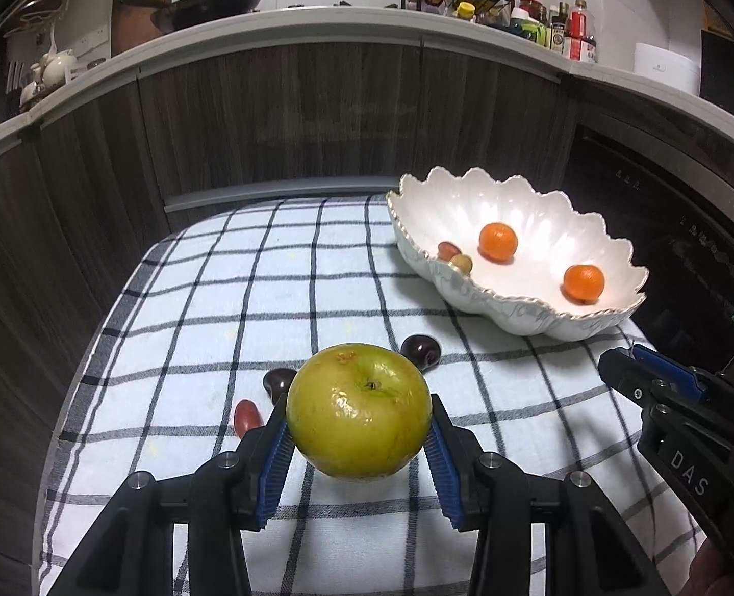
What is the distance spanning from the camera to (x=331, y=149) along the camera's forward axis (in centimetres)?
61.9

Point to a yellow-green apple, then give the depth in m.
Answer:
(360, 411), 0.081 m

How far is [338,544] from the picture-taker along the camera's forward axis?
128mm

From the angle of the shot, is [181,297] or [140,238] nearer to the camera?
[181,297]

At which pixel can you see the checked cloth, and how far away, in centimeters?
(271,281), 29.4 centimeters

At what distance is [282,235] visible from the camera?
0.358m

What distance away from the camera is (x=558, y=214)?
35.4cm

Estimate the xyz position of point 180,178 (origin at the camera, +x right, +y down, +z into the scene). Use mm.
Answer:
(-421, -283, 589)

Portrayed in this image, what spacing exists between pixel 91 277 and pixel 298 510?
3.226ft

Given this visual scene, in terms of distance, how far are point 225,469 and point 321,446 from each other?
2.8cm

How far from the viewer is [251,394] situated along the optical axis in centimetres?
19.9

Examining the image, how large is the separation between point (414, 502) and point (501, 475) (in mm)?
112

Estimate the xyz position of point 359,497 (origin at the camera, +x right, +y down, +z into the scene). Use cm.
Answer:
(-0.3, 11.2, 15.1)

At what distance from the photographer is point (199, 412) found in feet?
0.600

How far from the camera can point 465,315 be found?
10.66 inches

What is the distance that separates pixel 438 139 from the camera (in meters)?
0.626

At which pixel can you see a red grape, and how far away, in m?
(248, 416), 0.174 m

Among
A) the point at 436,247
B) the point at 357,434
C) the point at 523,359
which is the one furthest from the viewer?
the point at 436,247

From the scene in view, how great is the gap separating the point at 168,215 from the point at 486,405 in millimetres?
770

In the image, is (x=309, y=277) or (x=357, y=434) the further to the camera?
(x=309, y=277)
